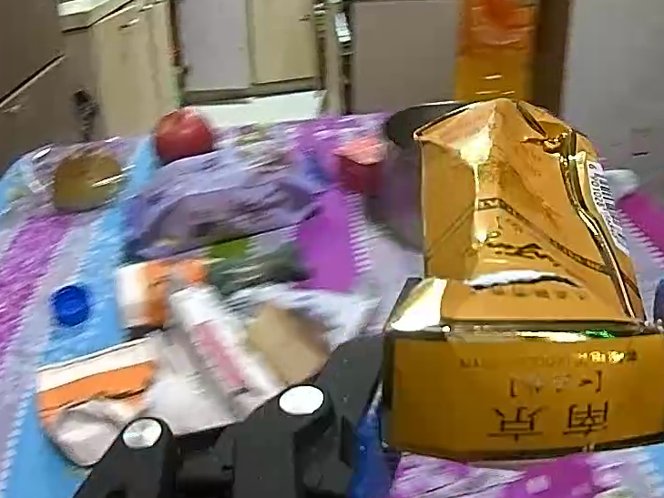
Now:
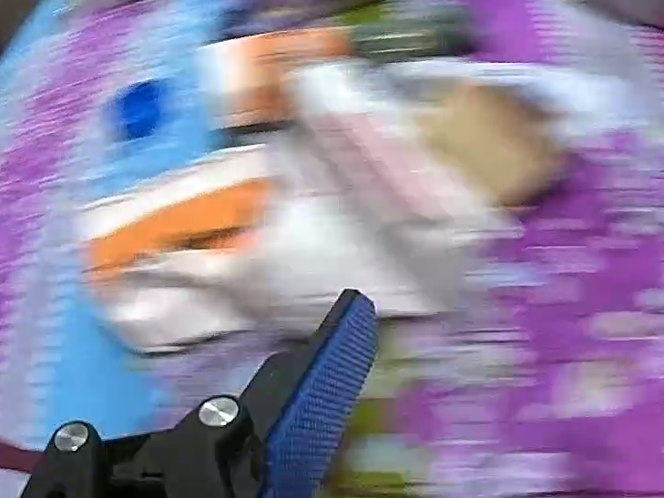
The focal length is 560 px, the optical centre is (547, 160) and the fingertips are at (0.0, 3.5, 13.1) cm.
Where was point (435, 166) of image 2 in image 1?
[255, 358]
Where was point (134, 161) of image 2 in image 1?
[70, 342]
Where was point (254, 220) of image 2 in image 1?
[151, 387]
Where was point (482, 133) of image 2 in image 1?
[285, 338]
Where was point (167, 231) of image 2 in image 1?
[95, 389]
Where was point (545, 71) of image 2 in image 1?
[333, 297]
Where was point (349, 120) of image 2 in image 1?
[207, 327]
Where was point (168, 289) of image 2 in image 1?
[96, 424]
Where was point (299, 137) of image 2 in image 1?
[177, 336]
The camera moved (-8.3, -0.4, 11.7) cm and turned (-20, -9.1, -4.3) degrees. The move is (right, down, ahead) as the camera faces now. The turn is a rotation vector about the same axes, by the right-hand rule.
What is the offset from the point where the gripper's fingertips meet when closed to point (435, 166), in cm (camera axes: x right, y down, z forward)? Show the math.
In image 1: (255, 358)
Lens distortion: too large to triangulate
Depth by eye ≈ 19.9 cm
Right of the camera = (x - centre x) × depth / focal length = (435 - 547) × 19.9 / 560 = -4.0 cm
Down from the camera = (y - centre y) × depth / focal length = (166 - 160) × 19.9 / 560 = 0.2 cm
From the fingertips = (right, down, depth) - fingertips = (-4.0, 0.2, 19.9) - (0.0, 3.5, 13.1) = (-4.0, -3.3, 6.8) cm
Would closing now pinch that exact spot? no
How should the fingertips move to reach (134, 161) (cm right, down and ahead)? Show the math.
In image 1: (70, 342)
Lens distortion: too large to triangulate
Depth by eye ≈ 24.3 cm
Right of the camera ≈ -22.4 cm
Down from the camera ≈ 0.0 cm
From the fingertips = (right, down, depth) - fingertips = (-22.4, 0.0, 24.3) - (0.0, 3.5, 13.1) = (-22.4, -3.5, 11.2) cm
Would closing now pinch that exact spot? no
